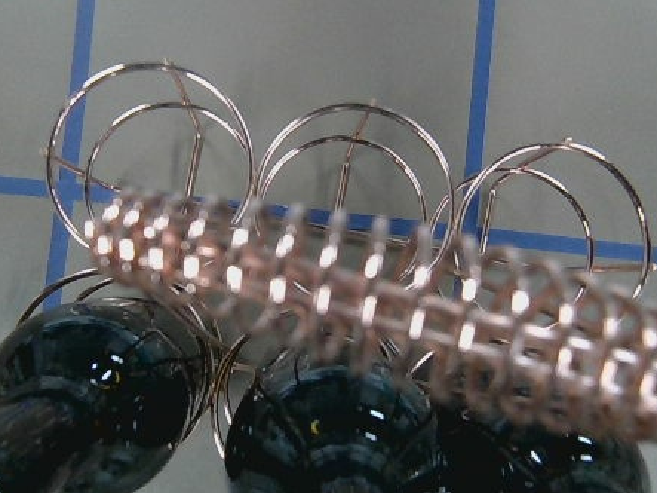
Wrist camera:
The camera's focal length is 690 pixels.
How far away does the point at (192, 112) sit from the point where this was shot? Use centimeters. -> 40.1
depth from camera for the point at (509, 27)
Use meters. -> 0.418
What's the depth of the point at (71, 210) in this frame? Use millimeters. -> 394
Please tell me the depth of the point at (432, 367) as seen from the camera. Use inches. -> 8.0
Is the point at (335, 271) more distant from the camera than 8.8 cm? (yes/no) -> yes
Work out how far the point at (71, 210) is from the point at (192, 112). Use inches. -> 3.5
